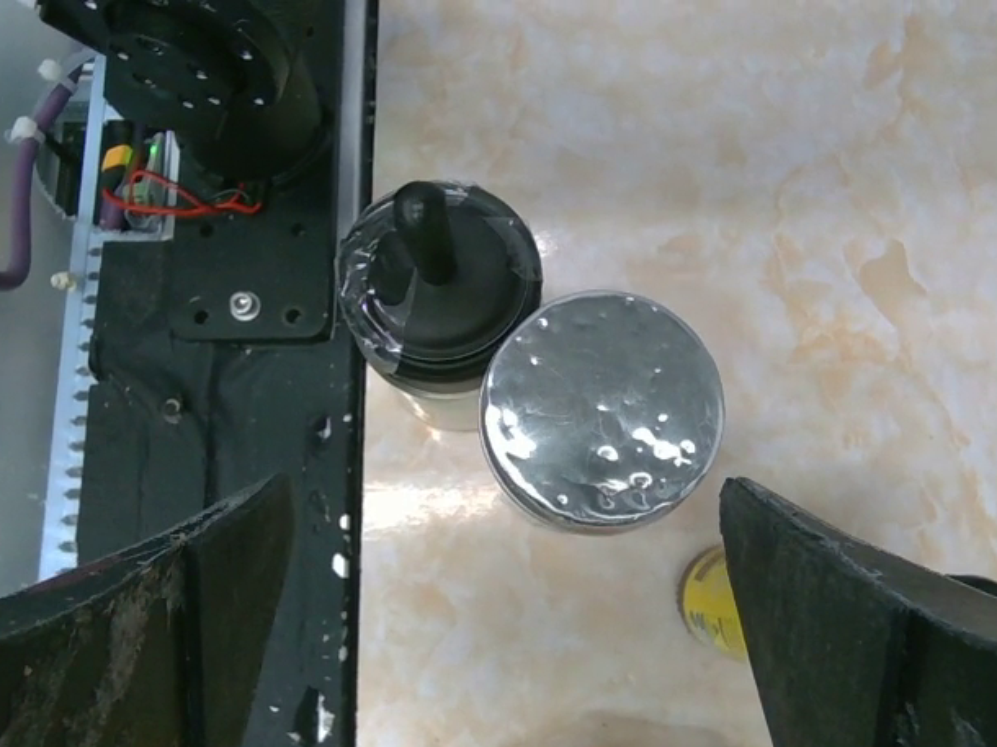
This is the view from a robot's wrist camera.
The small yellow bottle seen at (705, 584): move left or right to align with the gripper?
Left
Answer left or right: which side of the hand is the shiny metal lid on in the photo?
Right
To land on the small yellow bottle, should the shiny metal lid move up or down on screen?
Down
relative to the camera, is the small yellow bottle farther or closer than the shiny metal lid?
Farther
